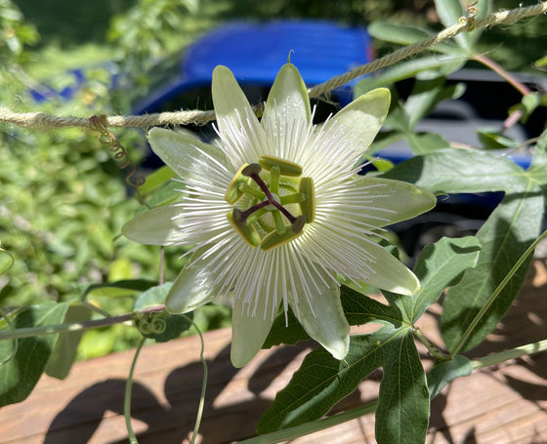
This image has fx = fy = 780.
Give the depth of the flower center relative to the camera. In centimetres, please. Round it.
~19 centimeters.
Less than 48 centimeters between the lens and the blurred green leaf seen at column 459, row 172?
Yep.
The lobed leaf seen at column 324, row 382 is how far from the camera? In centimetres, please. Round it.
~20 centimeters.
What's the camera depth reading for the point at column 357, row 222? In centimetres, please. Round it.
~19 centimeters.
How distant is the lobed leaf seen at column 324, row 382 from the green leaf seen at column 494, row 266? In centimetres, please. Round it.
~6 centimeters.
